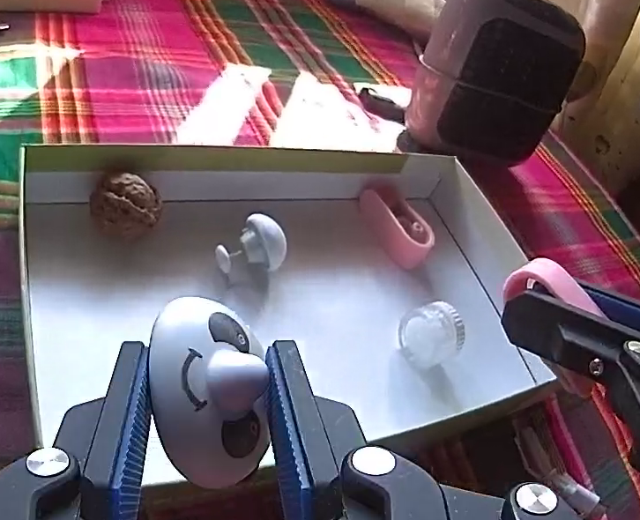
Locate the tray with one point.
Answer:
(490, 229)

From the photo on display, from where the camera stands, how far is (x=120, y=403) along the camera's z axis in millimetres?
92

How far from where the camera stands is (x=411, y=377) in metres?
0.242

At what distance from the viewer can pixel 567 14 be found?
12.91 inches

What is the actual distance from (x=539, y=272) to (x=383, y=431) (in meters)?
0.093

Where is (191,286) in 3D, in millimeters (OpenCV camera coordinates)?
(-54, 12, 226)

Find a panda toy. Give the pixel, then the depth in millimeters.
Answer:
[204,405], 108 millimeters

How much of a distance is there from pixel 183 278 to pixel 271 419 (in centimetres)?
12.9

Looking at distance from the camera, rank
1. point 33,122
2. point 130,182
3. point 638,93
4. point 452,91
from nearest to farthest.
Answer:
point 130,182
point 33,122
point 452,91
point 638,93

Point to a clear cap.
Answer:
[428,335]

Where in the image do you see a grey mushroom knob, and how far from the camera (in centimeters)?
[256, 248], 23.4 centimeters

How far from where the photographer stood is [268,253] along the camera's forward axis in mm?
232

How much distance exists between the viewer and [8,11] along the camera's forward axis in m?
0.316

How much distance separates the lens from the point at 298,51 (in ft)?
1.380

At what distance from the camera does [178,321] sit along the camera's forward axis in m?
0.116

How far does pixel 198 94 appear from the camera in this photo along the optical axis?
1.054ft

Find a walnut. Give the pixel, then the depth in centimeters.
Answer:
(126, 204), 20.9 centimeters

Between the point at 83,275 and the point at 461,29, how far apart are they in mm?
267

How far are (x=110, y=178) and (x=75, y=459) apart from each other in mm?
161

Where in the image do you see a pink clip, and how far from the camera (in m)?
(398, 225), 0.280 m

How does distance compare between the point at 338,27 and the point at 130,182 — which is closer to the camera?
the point at 130,182

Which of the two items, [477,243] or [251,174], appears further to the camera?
[477,243]

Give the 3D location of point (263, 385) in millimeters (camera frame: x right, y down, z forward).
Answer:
(-11, 26, 111)
